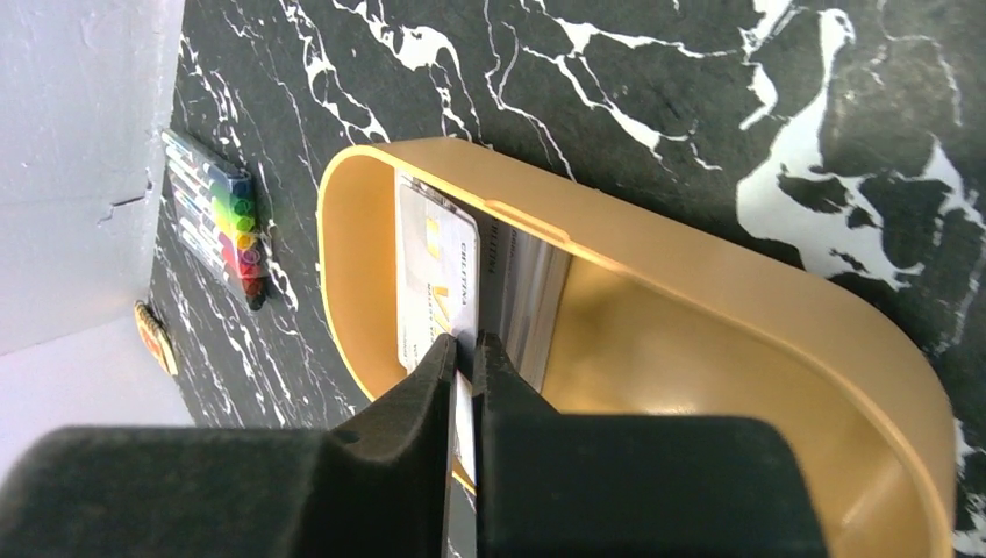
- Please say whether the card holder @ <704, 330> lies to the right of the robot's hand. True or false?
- true
